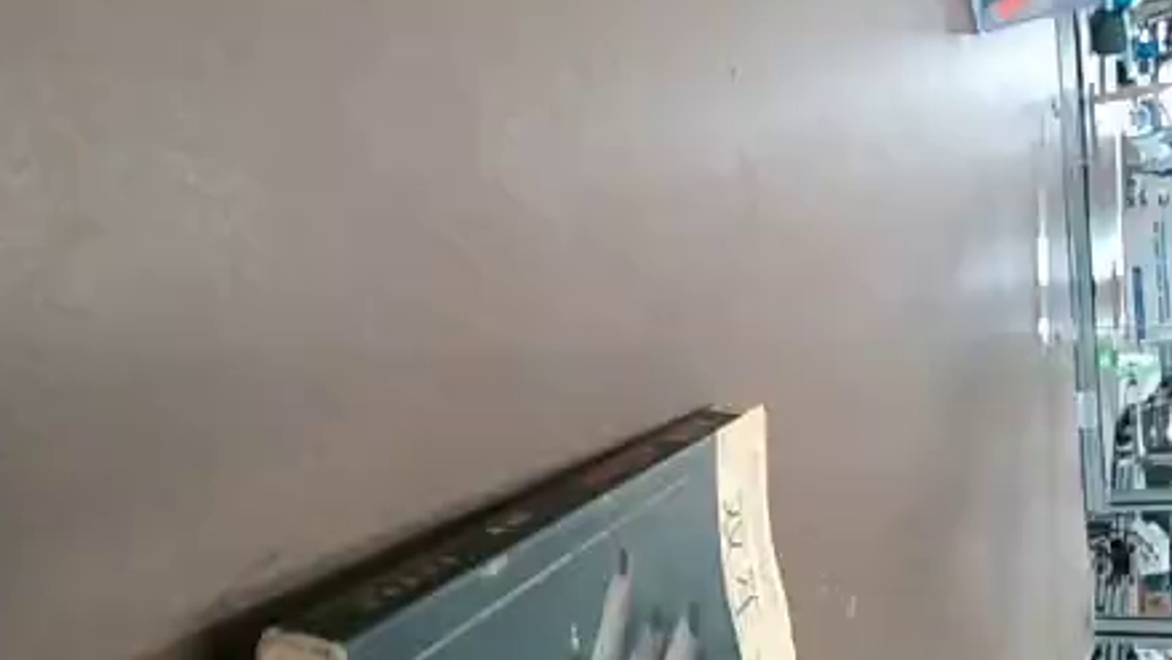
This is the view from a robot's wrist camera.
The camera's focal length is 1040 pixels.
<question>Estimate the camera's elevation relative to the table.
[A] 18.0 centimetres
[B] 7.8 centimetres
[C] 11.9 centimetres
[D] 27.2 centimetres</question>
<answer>C</answer>
